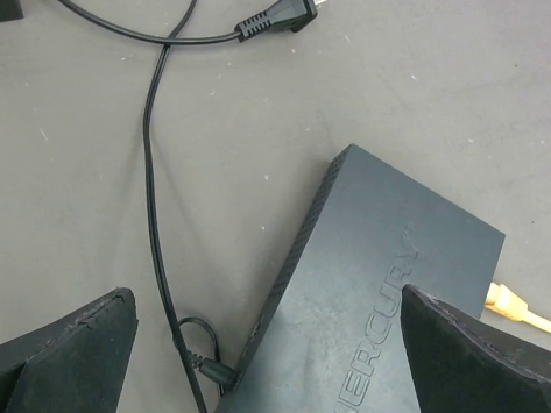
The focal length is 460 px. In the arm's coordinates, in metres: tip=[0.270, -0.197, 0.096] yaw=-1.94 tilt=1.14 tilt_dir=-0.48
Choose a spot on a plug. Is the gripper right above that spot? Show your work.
Plug: pixel (295, 9)
Where the gripper would land: (228, 319)
Gap right in the image ≈ 0.026 m
Gap up in the image ≈ 0.160 m
Image right, in the arm's axes = (cos(yaw), sin(yaw)) = (cos(-1.94), sin(-1.94)) = (-0.361, -0.933)
Image up, in the arm's axes = (-sin(yaw), cos(yaw)) = (0.933, -0.361)
Move = gap right · image right + gap up · image up = 0.026 · (-0.361, -0.933) + 0.160 · (0.933, -0.361) = (0.140, -0.082) m
New position = tip + move = (0.270, -0.197) + (0.140, -0.082) = (0.410, -0.279) m
Distance to move = √(0.140² + (-0.082)²) = 0.162 m
Lined up (within 0.02 m)? 0.162 ≥ 0.02, so no
